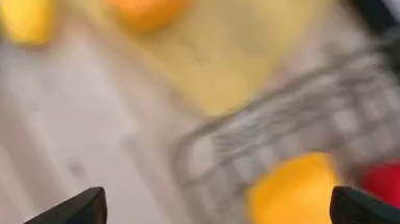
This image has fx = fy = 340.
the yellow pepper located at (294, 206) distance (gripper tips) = 0.158 metres
